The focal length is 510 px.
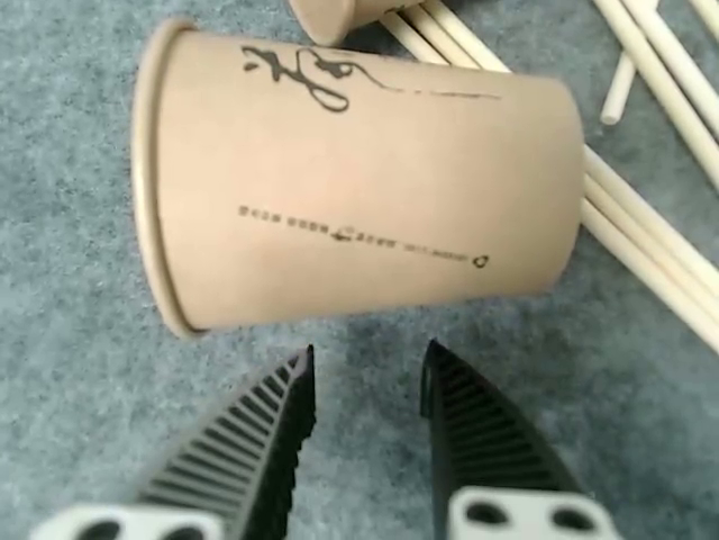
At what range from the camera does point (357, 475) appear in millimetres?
139

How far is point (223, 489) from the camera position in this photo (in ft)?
0.26

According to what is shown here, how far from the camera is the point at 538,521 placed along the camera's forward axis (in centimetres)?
6.7

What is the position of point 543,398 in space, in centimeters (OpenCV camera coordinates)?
(5.0, 3.4, 13.8)

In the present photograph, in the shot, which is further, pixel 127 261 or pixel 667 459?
pixel 127 261

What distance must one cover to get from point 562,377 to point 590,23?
111 mm

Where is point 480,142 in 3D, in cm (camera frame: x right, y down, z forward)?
(2.3, -2.4, 9.5)

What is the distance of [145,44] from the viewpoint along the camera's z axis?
17.4cm

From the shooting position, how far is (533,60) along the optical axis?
159mm

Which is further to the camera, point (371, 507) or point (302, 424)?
point (371, 507)

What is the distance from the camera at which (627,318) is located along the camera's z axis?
0.14 m

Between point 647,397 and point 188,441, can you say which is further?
point 647,397

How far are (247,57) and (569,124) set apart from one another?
0.06 meters

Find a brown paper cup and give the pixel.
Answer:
[361,186]

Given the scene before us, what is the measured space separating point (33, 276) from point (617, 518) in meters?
0.18

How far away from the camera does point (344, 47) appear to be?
6.52 inches

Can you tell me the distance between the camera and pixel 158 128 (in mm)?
88
